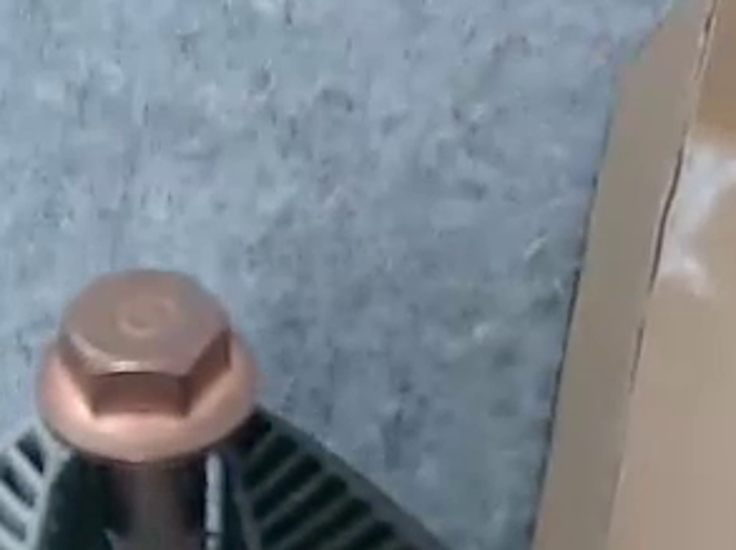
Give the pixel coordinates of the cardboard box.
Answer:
(644, 315)

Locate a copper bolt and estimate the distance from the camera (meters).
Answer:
(149,375), 0.105 meters

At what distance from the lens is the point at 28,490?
0.106m

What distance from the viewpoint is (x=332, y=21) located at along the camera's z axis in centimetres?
26.9

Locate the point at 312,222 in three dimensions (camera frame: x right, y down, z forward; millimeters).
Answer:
(-12, -11, 248)

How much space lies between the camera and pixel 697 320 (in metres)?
0.253

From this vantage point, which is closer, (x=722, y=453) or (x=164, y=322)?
(x=164, y=322)

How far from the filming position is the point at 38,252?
8.76 inches

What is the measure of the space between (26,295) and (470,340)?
9.5 cm

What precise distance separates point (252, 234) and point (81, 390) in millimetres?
136

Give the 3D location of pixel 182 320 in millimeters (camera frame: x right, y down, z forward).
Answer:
(-18, 4, 111)

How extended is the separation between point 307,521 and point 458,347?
144 millimetres

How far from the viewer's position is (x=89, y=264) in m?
0.226

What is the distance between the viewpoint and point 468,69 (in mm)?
275

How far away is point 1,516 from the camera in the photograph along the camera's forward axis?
4.10 inches

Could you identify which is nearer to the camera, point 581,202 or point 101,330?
point 101,330

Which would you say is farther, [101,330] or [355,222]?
[355,222]

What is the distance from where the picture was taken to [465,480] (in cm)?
24.0

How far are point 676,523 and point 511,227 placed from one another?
0.072 m
